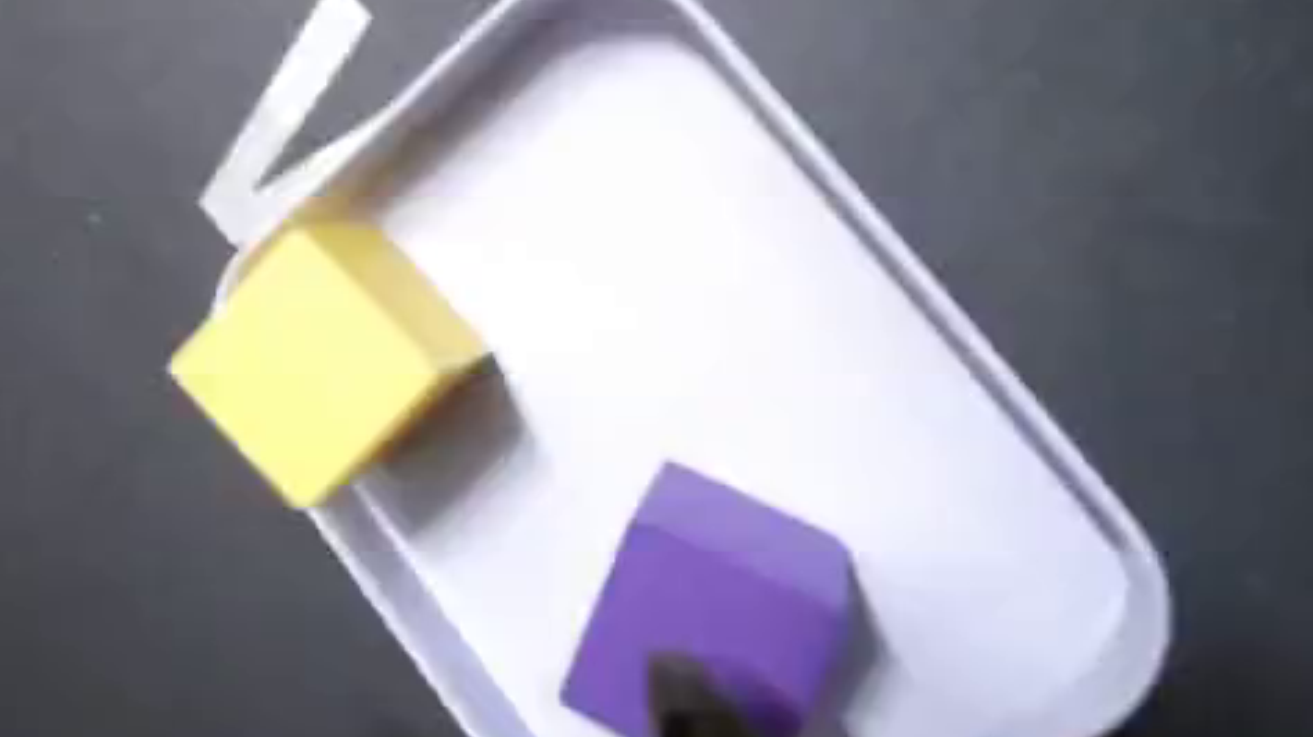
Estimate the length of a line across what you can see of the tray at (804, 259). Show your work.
Actual size ≈ 9.2 cm
Opposite edges: (429, 677), (924, 266)
Apparent size = √((924 − 429)² + (677 − 266)²) = 643 px
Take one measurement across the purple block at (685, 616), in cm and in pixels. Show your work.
Actual size ≈ 2.9 cm
Opposite edges: (605, 580), (832, 683)
Apparent size = √((832 − 605)² + (683 − 580)²) = 249 px
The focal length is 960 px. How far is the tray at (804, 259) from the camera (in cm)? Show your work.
Distance from the camera = focal length × actual size ÷ apparent size = 960 × 9.2 ÷ 643 = 13.7 cm
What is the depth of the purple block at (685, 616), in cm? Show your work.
Distance from the camera = focal length × actual size ÷ apparent size = 960 × 2.9 ÷ 249 = 11.2 cm
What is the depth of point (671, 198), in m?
0.139
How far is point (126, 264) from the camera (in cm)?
16.9
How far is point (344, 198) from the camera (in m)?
0.147
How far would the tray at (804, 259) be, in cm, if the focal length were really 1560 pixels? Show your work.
Distance from the camera = focal length × actual size ÷ apparent size = 1560 × 9.2 ÷ 643 = 22.3 cm
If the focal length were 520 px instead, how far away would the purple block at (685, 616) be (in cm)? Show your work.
Distance from the camera = focal length × actual size ÷ apparent size = 520 × 2.9 ÷ 249 = 6.1 cm
